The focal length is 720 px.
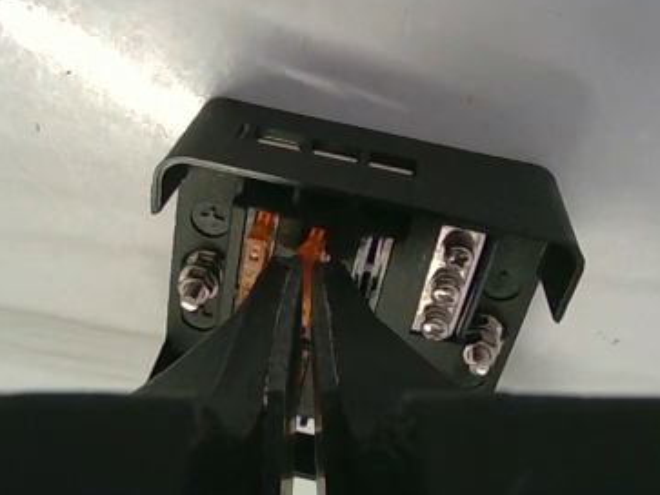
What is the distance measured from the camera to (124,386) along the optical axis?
225 mm

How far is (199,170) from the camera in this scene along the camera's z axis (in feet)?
0.526

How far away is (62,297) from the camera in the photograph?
206 millimetres

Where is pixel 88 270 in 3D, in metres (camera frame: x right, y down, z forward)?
(-0.068, 0.006, 0.199)

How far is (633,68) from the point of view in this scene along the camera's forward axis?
0.150 metres

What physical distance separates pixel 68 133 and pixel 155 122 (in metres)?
0.023

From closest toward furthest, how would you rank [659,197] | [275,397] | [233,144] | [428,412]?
[428,412] < [275,397] < [233,144] < [659,197]

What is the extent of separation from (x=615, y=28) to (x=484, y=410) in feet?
0.440

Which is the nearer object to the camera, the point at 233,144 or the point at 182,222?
the point at 233,144

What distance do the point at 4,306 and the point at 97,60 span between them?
3.49 inches

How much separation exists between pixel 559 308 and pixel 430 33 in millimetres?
64

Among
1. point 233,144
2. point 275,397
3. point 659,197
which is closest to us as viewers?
point 275,397

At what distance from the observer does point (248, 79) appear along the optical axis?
0.161m

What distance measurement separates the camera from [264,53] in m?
0.157

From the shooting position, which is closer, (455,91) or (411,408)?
(411,408)

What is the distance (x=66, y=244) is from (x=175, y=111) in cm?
5.5

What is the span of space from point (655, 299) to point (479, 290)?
5.7 cm

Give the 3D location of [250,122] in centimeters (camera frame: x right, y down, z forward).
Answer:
(-1.8, -2.7, 15.5)

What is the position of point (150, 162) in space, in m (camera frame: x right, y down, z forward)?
(-0.045, -0.021, 0.176)

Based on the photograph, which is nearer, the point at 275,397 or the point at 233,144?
the point at 275,397

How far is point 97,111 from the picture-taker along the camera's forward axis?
0.170m

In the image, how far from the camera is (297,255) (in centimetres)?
14.3

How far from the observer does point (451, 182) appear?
5.90 inches
